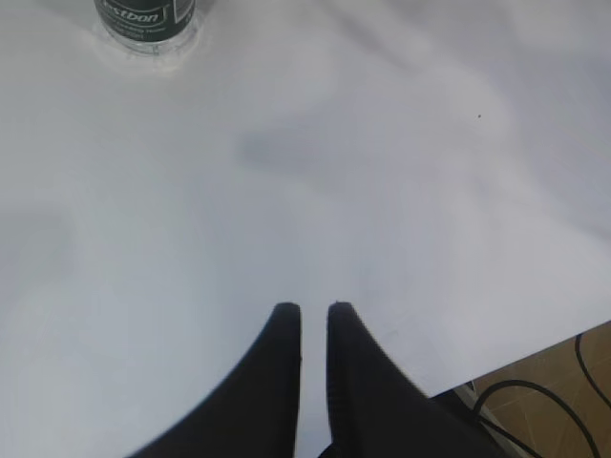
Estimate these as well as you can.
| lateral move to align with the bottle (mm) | left by 90 |
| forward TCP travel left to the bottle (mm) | 194 |
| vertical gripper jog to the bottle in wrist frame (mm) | up by 75 |
